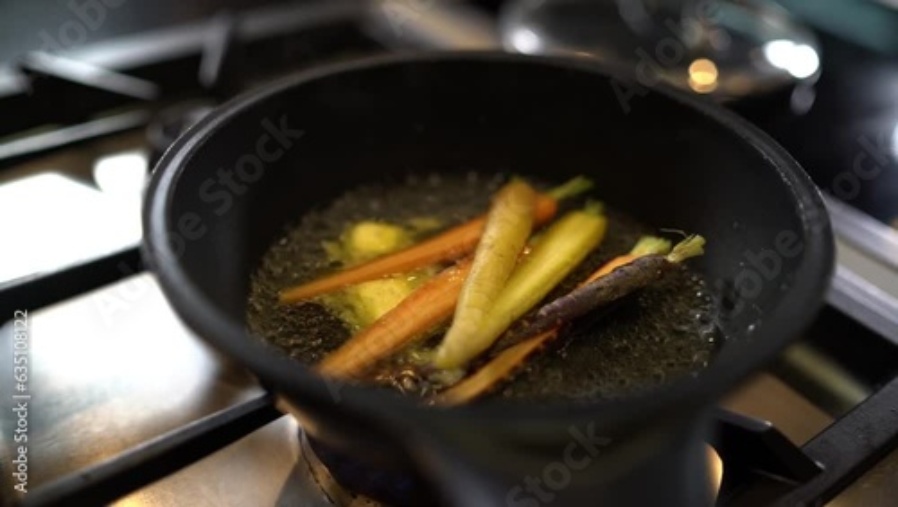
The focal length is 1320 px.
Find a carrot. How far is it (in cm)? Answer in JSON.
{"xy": [430, 249], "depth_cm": 56.2}
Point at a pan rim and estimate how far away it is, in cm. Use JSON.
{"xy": [482, 412], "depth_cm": 40.3}
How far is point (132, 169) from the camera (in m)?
0.66
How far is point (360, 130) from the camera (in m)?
0.60
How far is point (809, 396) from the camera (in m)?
0.54
